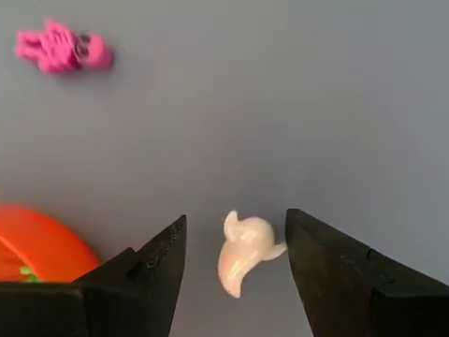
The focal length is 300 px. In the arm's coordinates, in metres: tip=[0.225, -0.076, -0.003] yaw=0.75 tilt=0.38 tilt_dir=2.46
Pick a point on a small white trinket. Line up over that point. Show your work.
Small white trinket: pixel (241, 253)
Where the gripper would land: (228, 224)
Error right in the picture ~ 0.004 m
Error up in the picture ~ -0.010 m
Picture right, in the arm's axes = (cos(yaw), sin(yaw)) = (cos(0.75), sin(0.75)) = (0.732, 0.682)
Picture up, in the arm's axes = (-sin(yaw), cos(yaw)) = (-0.682, 0.732)
Move = error right * picture right + error up * picture up = 0.004 * (0.732, 0.682) + (-0.010) * (-0.682, 0.732) = (0.010, -0.005) m
Target = tip + move = (0.225, -0.076) + (0.010, -0.005) = (0.235, -0.081) m
Length of the move = sqrt(0.010**2 + (-0.005)**2) = 0.011 m
Lined up before moving (within 0.02 m)? 0.011 < 0.02, so yes
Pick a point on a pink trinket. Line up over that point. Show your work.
Pink trinket: pixel (64, 50)
Where the gripper would land: (228, 224)
Error right in the picture ~ -0.060 m
Error up in the picture ~ 0.064 m
Picture right, in the arm's axes = (cos(yaw), sin(yaw)) = (cos(0.75), sin(0.75)) = (0.732, 0.682)
Picture up, in the arm's axes = (-sin(yaw), cos(yaw)) = (-0.682, 0.732)
Move = error right * picture right + error up * picture up = -0.060 * (0.732, 0.682) + 0.064 * (-0.682, 0.732) = (-0.088, 0.006) m
Target = tip + move = (0.225, -0.076) + (-0.088, 0.006) = (0.137, -0.070) m
Length of the move = sqrt((-0.088)**2 + 0.006**2) = 0.088 m
Lined up before moving (within 0.02 m)? 0.088 >= 0.02, so no
